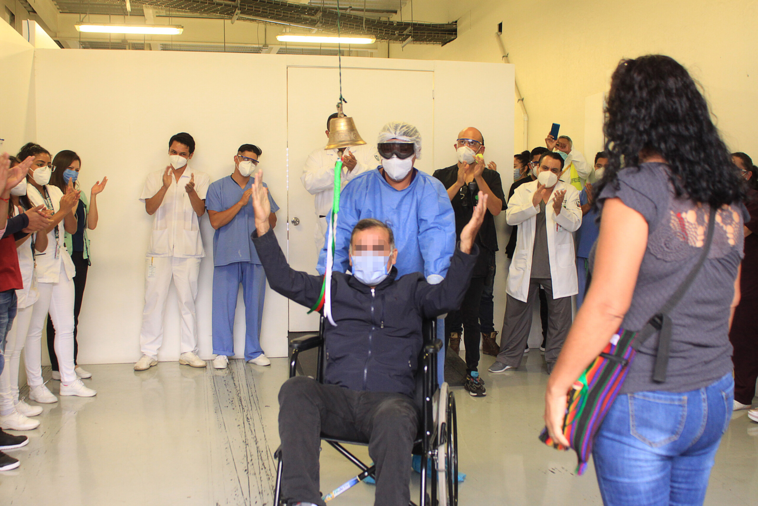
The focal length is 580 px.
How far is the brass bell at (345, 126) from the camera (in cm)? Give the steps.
Opposite edges: (341, 102), (341, 148)
Actual size ≈ 20.8 cm
Size in the image = 148 - 102 = 46 px
Distance = focal length × actual size / size in the image = 580 × 20.8 / 46 = 262.3 cm
